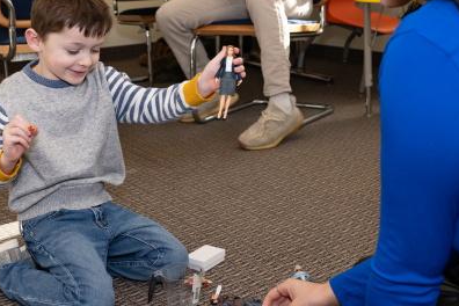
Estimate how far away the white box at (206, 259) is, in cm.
142.4
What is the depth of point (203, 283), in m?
1.35
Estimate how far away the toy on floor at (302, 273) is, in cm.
117.3
